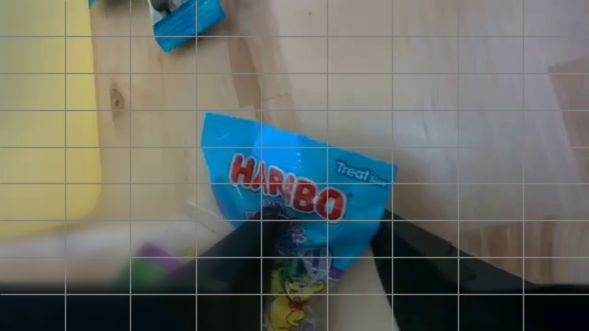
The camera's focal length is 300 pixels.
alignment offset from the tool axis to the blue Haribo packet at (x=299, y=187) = 9 millimetres to the left / 18 millimetres up.
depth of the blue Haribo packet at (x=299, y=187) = 92 millimetres.
